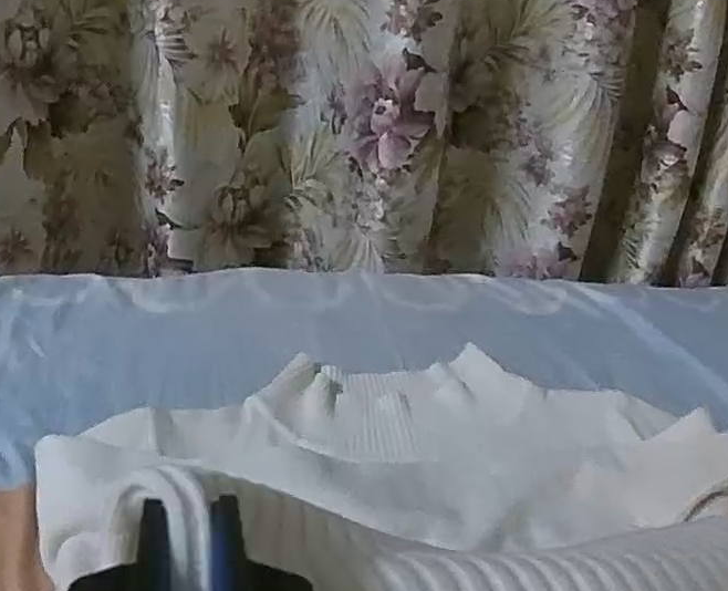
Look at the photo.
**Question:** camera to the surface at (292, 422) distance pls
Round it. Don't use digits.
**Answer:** sixteen inches

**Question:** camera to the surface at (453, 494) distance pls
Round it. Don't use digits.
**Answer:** fourteen inches

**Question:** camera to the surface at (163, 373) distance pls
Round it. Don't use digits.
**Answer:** seventeen inches

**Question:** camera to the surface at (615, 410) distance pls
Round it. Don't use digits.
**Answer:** eighteen inches

